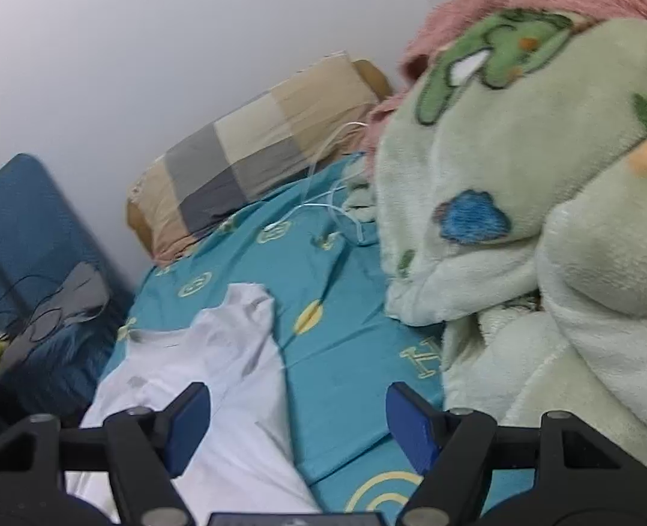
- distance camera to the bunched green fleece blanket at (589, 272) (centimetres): 17.1
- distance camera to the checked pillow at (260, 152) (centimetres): 104.8
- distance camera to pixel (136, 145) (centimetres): 124.5
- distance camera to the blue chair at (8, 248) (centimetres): 125.3
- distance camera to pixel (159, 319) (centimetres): 78.9
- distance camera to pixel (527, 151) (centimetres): 27.0
